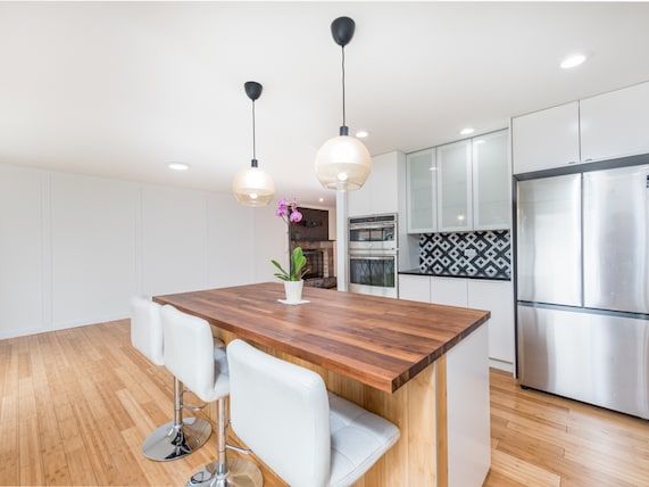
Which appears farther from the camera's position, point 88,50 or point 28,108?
point 28,108

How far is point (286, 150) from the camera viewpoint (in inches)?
140

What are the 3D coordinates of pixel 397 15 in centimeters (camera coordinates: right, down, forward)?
(36, -114, 158)

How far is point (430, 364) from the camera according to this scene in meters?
1.18

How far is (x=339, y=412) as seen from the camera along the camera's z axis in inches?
52.7

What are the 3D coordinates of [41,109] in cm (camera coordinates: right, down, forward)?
(-225, -106, 237)

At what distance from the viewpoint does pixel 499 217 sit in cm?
315

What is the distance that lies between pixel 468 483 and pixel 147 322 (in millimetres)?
1862

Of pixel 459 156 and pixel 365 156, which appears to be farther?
pixel 459 156

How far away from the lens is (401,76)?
6.89 feet

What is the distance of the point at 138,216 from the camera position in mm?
5068

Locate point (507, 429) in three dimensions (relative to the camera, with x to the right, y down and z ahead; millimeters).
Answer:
(1221, 1246, 2152)

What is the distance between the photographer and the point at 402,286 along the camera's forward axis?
3.57 meters

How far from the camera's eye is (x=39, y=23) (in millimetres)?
1531

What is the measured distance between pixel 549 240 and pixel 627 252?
44cm

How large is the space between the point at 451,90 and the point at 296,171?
8.28 ft

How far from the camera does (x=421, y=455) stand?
1.25 m

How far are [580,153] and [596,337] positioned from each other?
54.9 inches

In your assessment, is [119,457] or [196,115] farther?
[196,115]

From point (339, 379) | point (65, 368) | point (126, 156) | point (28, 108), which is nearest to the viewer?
point (339, 379)

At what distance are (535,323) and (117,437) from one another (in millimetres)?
3233

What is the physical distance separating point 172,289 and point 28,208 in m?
2.33

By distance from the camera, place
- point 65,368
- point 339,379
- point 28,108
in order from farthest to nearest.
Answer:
1. point 65,368
2. point 28,108
3. point 339,379
